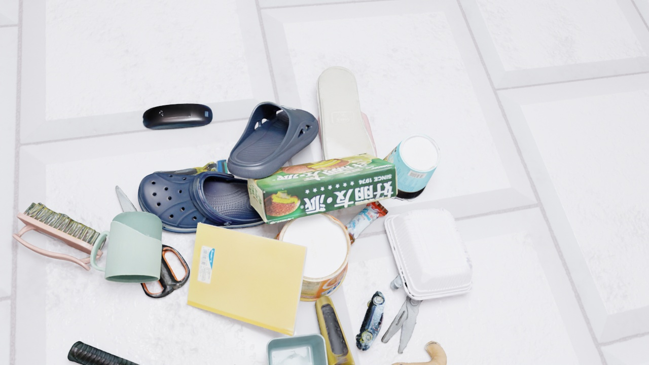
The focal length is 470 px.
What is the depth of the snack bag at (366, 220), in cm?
89.2
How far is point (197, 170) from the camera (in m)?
0.877
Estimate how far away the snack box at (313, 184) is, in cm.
80.8
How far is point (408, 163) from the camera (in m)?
0.844
